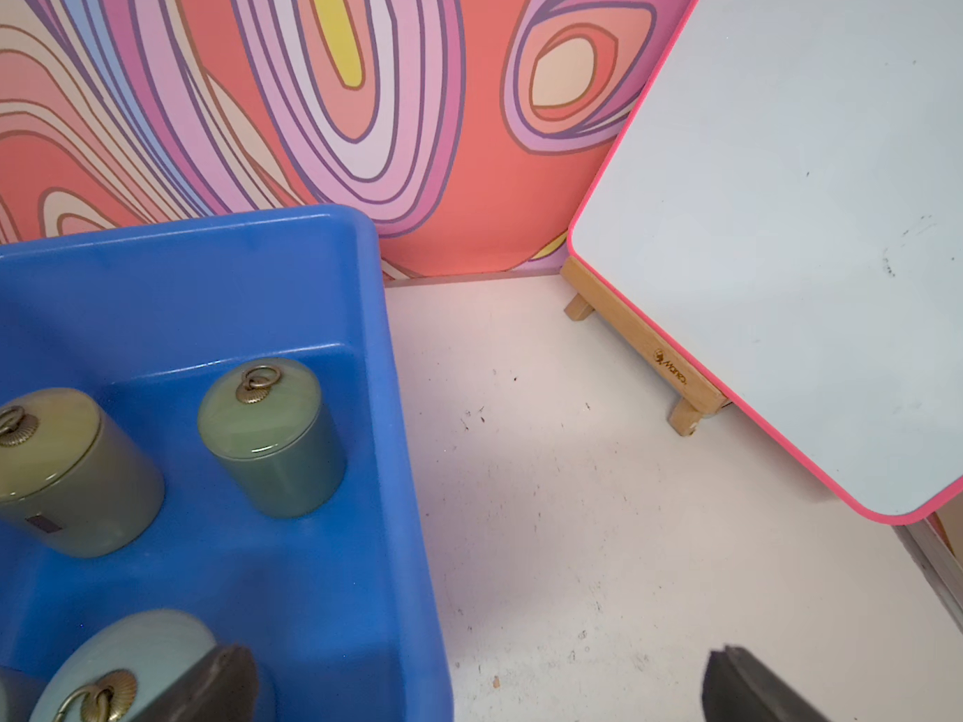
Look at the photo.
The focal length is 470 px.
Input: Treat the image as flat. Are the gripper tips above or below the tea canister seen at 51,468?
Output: In the image, the gripper tips are below the tea canister seen at 51,468.
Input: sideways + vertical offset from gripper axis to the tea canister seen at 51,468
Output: In the end effector's frame, pointing the fingers straight at the tea canister seen at 51,468 calls for a shift of 0.269 meters left and 0.071 meters down.
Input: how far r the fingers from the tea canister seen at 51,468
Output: Around 0.329 meters to the tea canister seen at 51,468.
